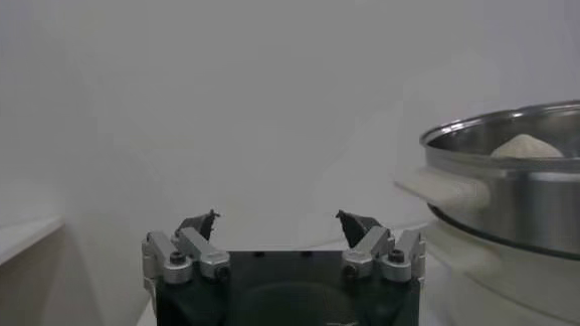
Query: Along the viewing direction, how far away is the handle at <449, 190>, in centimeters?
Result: 28.2 cm
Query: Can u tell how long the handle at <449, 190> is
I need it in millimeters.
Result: 87 mm
